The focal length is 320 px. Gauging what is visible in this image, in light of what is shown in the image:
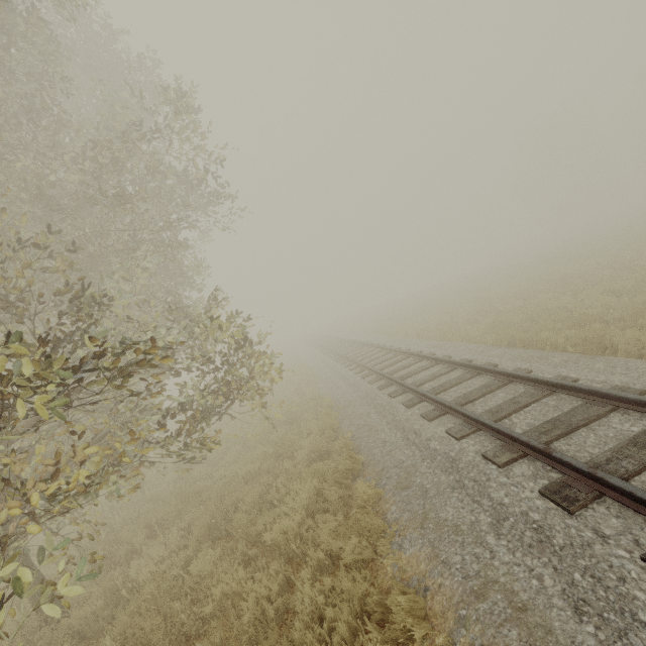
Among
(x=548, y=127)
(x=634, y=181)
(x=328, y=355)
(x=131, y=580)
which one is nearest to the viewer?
(x=131, y=580)

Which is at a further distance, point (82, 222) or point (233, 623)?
point (82, 222)

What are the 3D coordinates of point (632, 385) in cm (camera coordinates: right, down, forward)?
(482, 97, 504)

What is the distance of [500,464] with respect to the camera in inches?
173

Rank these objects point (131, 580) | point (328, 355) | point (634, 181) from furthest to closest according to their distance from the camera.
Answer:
point (634, 181), point (328, 355), point (131, 580)

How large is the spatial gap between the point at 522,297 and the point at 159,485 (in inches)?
664

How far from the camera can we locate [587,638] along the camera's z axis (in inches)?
97.1

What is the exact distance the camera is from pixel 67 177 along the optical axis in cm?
698

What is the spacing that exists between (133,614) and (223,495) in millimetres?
2834

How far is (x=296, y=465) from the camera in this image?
807 cm

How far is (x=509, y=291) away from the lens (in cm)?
1770

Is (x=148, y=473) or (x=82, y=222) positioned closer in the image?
(x=82, y=222)

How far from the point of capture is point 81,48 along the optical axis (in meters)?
12.0

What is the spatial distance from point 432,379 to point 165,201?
340 inches

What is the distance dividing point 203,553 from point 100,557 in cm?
312

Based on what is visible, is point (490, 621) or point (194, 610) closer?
point (490, 621)

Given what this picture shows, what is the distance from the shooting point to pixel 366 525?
4684 millimetres

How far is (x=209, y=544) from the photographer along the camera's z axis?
636cm

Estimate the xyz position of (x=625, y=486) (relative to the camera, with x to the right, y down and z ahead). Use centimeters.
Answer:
(293, 158, 313)

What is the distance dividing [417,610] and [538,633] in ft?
3.85

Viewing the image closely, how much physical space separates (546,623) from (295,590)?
9.78ft
